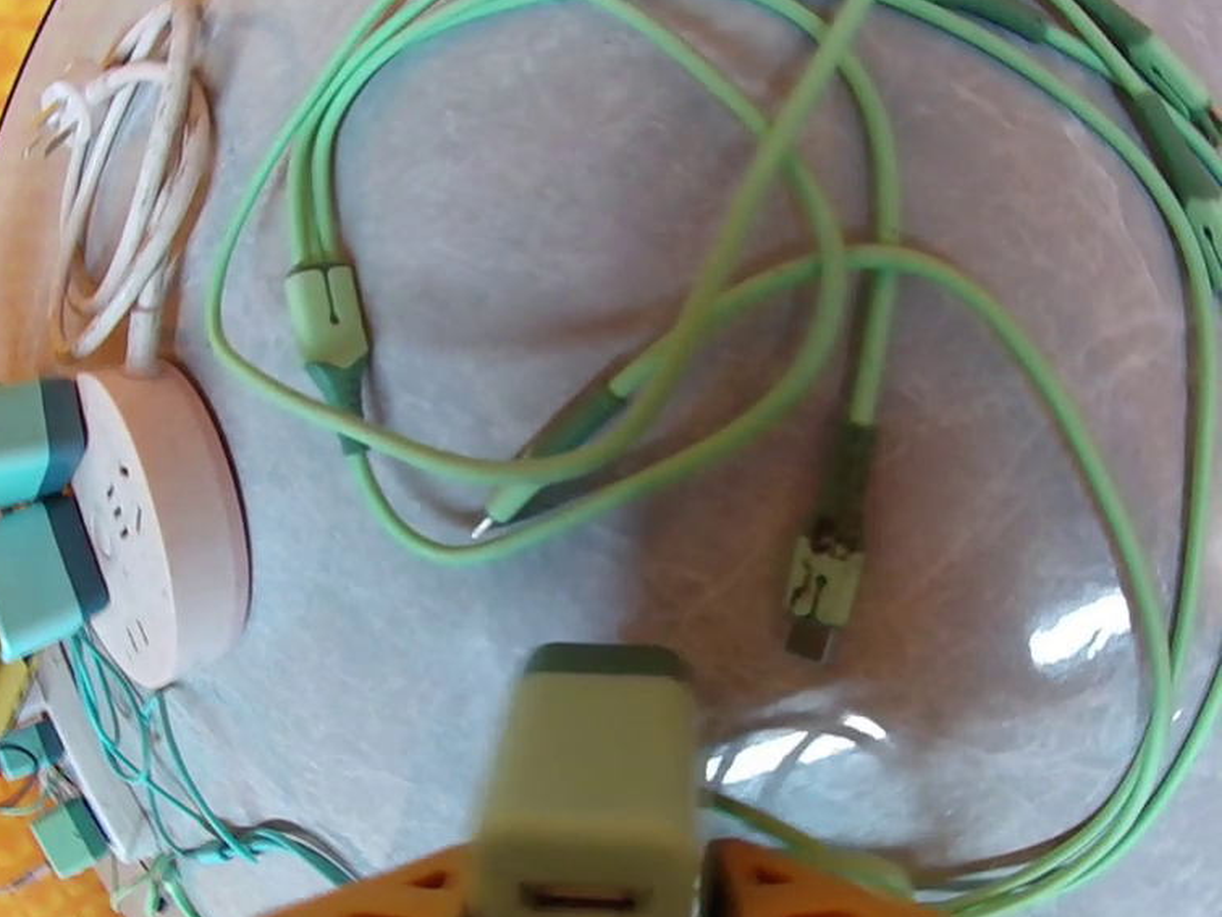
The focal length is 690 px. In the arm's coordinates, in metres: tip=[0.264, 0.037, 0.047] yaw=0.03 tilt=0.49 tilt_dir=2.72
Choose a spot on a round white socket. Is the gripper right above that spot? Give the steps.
Round white socket: at (172, 529)
Where the gripper would land: (696, 722)
Gap right in the picture ≈ -0.129 m
Gap up in the picture ≈ 0.027 m
Picture right, in the arm's axes = (cos(yaw), sin(yaw)) = (cos(0.03), sin(0.03)) = (1.000, 0.030)
Picture up, in the arm's axes = (-sin(yaw), cos(yaw)) = (-0.030, 1.000)
Move = gap right × picture right + gap up × picture up = -0.129 × (1.000, 0.030) + 0.027 × (-0.030, 1.000) = (-0.130, 0.023) m
Target = tip + move = (0.264, 0.037) + (-0.130, 0.023) = (0.134, 0.060) m
Distance to move = √((-0.130)² + 0.023²) = 0.132 m
Lined up (within 0.02 m)? 0.132 ≥ 0.02, so no
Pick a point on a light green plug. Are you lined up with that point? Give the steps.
Light green plug: at (585, 788)
Where the gripper would land: (696, 722)
Gap right in the picture ≈ 0.004 m
Gap up in the picture ≈ 0.023 m (measured parallel to the ground, though from here the point appears below the landing spot)
Picture right, in the arm's axes = (cos(yaw), sin(yaw)) = (cos(0.03), sin(0.03)) = (1.000, 0.030)
Picture up, in the arm's axes = (-sin(yaw), cos(yaw)) = (-0.030, 1.000)
Move = gap right × picture right + gap up × picture up = 0.004 × (1.000, 0.030) + 0.023 × (-0.030, 1.000) = (0.003, 0.023) m
Target = tip + move = (0.264, 0.037) + (0.003, 0.023) = (0.267, 0.060) m
Distance to move = √(0.003² + 0.023²) = 0.023 m
Lined up (within 0.02 m)? 0.023 ≥ 0.02, so no
